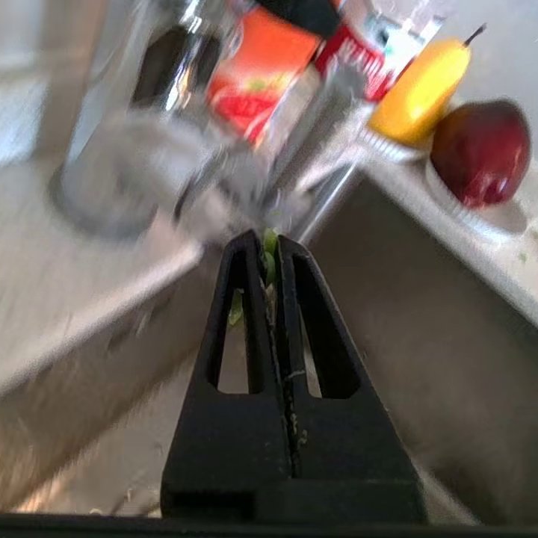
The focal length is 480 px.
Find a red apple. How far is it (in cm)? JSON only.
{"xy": [480, 155], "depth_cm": 40.3}
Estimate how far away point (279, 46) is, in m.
0.257
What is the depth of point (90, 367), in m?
0.260
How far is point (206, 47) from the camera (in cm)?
18.5
